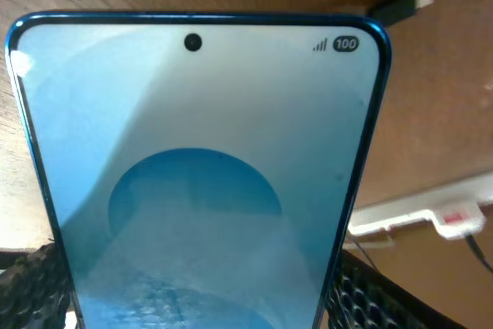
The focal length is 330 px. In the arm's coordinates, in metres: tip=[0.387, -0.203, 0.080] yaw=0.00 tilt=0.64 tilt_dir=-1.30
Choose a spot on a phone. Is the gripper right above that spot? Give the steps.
Phone: pixel (199, 113)
Going straight down, the gripper lands at: (200, 264)
Gap right in the picture ≈ 0.005 m
Gap up in the picture ≈ 0.042 m
Picture right, in the arm's axes = (cos(yaw), sin(yaw)) = (cos(0.00), sin(0.00)) = (1.000, 0.000)
Picture up, in the arm's axes = (-sin(yaw), cos(yaw)) = (0.000, 1.000)
Move = gap right · picture right + gap up · picture up = 0.005 · (1.000, 0.000) + 0.042 · (0.000, 1.000) = (0.005, 0.042) m
Goal = tip + move = (0.387, -0.203) + (0.005, 0.042) = (0.392, -0.161) m
Length of the move = √(0.005² + 0.042²) = 0.042 m
Lined up (within 0.02 m)? 0.042 ≥ 0.02, so no
